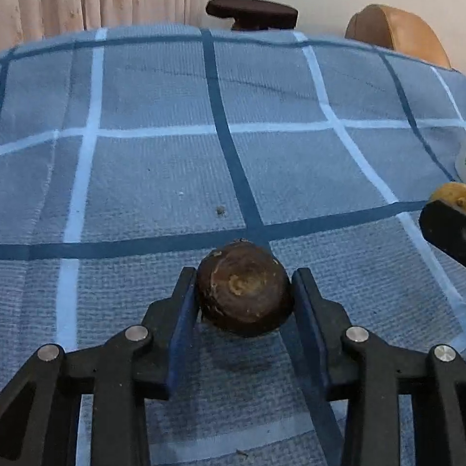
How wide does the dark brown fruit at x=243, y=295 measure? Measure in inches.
In reality, the dark brown fruit at x=243, y=295 is 1.3 in wide.
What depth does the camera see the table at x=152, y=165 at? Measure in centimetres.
Looking through the camera, the table at x=152, y=165 is about 19.6 cm away.
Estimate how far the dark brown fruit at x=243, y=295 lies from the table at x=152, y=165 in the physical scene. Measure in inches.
distance from the table at x=152, y=165 to the dark brown fruit at x=243, y=295 is roughly 4.9 in
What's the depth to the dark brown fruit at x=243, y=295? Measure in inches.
Seen from the camera, the dark brown fruit at x=243, y=295 lies at a depth of 4.0 in.
